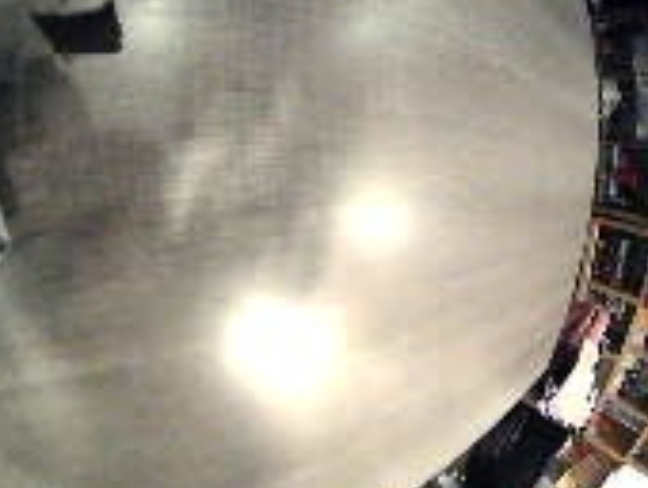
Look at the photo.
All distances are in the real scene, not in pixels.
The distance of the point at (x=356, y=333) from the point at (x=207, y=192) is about 110 mm.
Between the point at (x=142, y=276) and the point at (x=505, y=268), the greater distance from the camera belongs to the point at (x=505, y=268).
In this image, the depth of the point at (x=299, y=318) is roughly 143 mm.
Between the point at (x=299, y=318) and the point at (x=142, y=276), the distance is 76 mm.
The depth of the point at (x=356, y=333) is 161 mm.
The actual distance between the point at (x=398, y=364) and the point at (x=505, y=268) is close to 126 mm.
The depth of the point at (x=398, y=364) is 183 mm.
